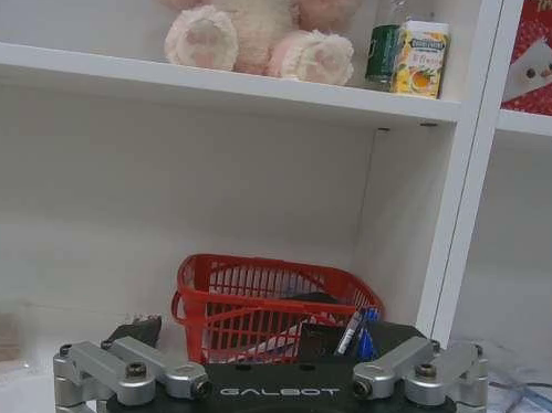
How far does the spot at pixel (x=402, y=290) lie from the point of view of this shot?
493 millimetres
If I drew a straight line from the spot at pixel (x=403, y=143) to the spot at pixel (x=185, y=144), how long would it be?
301 millimetres
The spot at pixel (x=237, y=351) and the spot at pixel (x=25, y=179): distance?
404 millimetres
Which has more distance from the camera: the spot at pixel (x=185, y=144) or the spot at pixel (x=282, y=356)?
the spot at pixel (x=185, y=144)
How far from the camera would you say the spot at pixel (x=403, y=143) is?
546 millimetres
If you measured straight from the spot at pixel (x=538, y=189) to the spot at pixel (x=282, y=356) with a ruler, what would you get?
486 millimetres
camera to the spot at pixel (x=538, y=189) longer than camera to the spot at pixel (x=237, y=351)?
yes
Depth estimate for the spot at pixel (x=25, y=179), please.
616 millimetres
